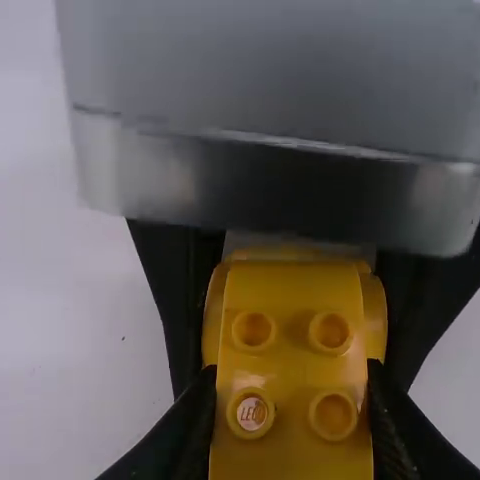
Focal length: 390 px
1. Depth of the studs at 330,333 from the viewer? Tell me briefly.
Approximately 8.5 cm.
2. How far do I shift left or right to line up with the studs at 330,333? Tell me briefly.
0.8 cm right, more or less.
